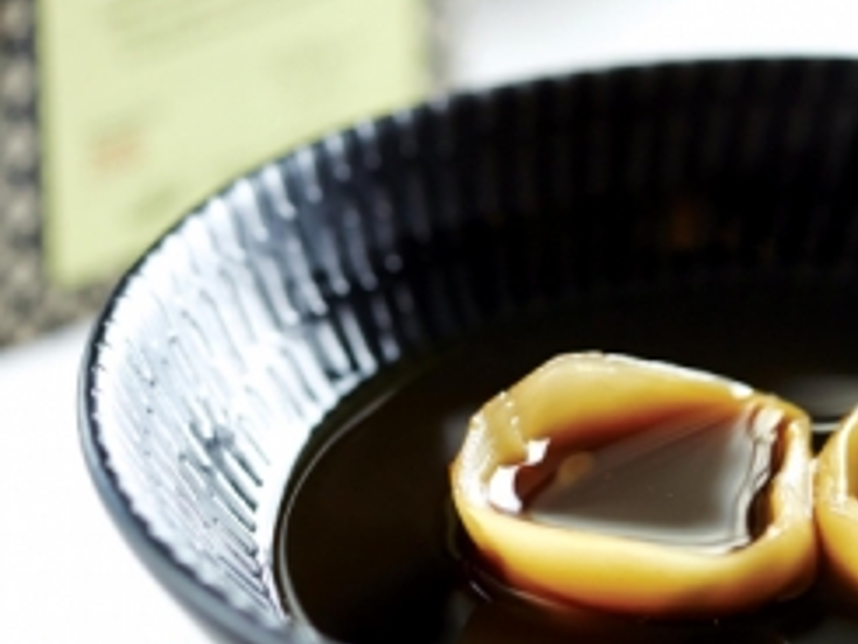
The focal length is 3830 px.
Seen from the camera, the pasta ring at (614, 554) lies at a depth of 0.40 metres.
